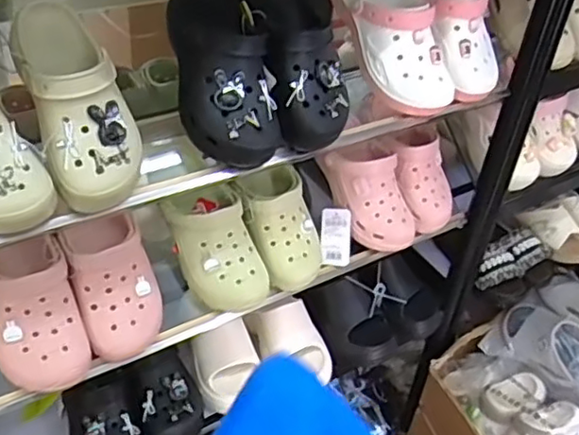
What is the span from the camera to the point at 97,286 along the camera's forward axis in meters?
0.816

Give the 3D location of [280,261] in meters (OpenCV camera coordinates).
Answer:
(-0.012, 0.064, 0.937)

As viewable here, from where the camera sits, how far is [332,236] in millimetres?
1023

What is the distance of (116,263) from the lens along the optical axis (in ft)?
2.705

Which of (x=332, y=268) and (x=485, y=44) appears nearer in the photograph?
(x=485, y=44)

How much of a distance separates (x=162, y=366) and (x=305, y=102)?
1.746ft

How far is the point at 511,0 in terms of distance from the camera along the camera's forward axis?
0.970 m

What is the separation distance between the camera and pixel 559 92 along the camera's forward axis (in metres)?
1.208

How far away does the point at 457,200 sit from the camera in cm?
114.4

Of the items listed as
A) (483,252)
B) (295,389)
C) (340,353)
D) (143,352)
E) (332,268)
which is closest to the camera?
(295,389)

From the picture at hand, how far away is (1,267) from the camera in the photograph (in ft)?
2.626

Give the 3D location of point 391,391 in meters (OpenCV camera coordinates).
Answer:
(0.254, 0.431, 1.586)

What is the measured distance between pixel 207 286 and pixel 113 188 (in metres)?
0.282

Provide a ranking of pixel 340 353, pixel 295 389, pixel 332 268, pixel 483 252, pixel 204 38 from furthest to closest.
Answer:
1. pixel 483 252
2. pixel 340 353
3. pixel 332 268
4. pixel 204 38
5. pixel 295 389

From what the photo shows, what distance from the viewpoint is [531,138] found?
1187 mm

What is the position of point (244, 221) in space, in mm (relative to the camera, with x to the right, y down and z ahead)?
(-65, 6, 918)

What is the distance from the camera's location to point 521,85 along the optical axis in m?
0.969

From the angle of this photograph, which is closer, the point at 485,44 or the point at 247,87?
the point at 247,87

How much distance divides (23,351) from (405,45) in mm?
619

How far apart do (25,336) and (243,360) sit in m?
0.397

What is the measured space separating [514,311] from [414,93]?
2.467ft

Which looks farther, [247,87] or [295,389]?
[247,87]

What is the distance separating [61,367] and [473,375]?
0.871 m
